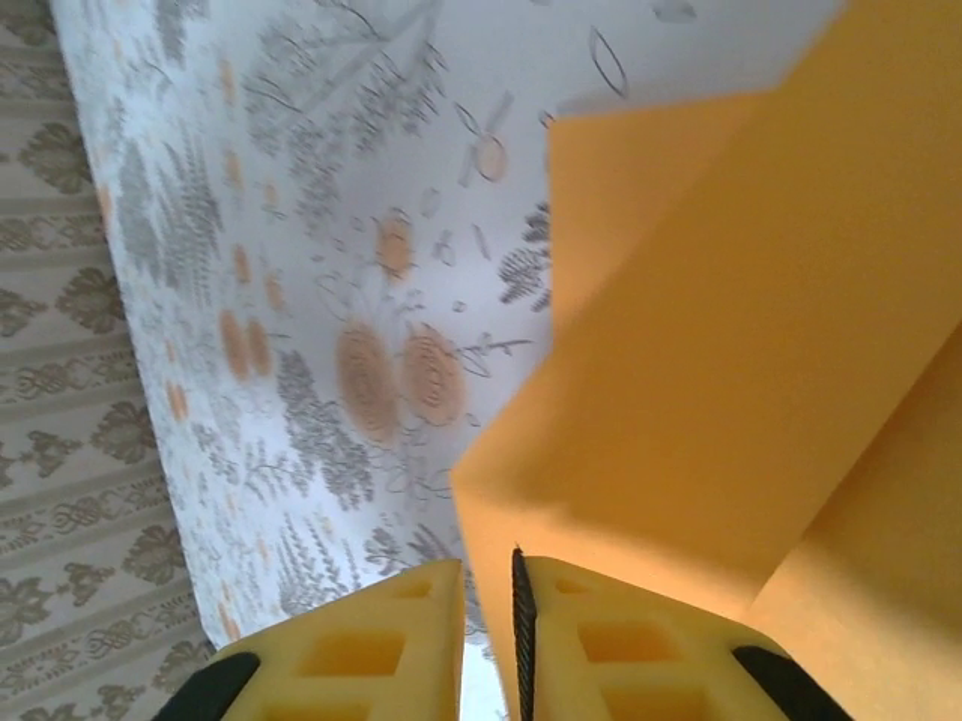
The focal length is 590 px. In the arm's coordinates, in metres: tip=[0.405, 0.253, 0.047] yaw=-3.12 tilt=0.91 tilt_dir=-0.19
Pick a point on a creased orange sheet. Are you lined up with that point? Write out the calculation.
Creased orange sheet: pixel (696, 413)
Spot straight below the gripper: (611, 520)
Offset right in the image ≈ 0.014 m
Offset up in the image ≈ 0.025 m
Image right, in the arm's axes = (cos(yaw), sin(yaw)) = (cos(-3.12), sin(-3.12)) = (-1.000, -0.022)
Image up, in the arm's axes = (-sin(yaw), cos(yaw)) = (0.022, -1.000)
Move = offset right · image right + offset up · image up = 0.014 · (-1.000, -0.022) + 0.025 · (0.022, -1.000) = (-0.013, -0.025) m
Target = tip + move = (0.405, 0.253) + (-0.013, -0.025) = (0.392, 0.228) m
Length of the move = √((-0.013)² + (-0.025)²) = 0.028 m
Lined up (within 0.02 m)? 0.028 ≥ 0.02, so no
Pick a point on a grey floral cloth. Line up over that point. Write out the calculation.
Grey floral cloth: pixel (322, 168)
Spot straight below the gripper: (611, 520)
Offset right in the image ≈ -0.127 m
Offset up in the image ≈ 0.069 m
Image right, in the arm's axes = (cos(yaw), sin(yaw)) = (cos(-3.12), sin(-3.12)) = (-1.000, -0.022)
Image up, in the arm's axes = (-sin(yaw), cos(yaw)) = (0.022, -1.000)
Move = offset right · image right + offset up · image up = -0.127 · (-1.000, -0.022) + 0.069 · (0.022, -1.000) = (0.129, -0.066) m
Target = tip + move = (0.405, 0.253) + (0.129, -0.066) = (0.534, 0.187) m
Length of the move = √(0.129² + (-0.066)²) = 0.145 m
Already lined up (within 0.02 m)? 0.145 ≥ 0.02, so no
